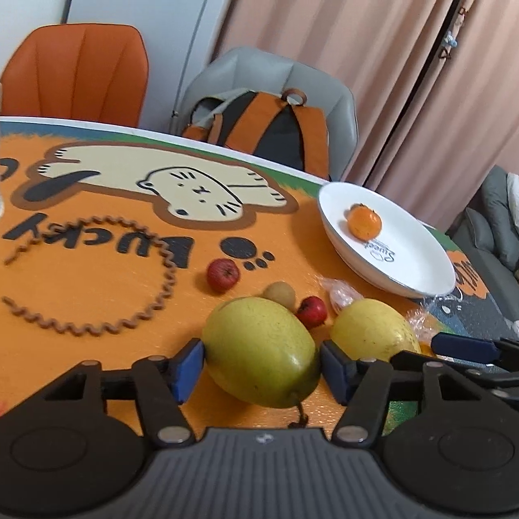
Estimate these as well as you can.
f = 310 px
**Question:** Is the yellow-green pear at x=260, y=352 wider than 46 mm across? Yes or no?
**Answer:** yes

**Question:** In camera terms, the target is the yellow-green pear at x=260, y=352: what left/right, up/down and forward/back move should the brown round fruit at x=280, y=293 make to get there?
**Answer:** 14 mm left, then 18 mm down, then 111 mm back

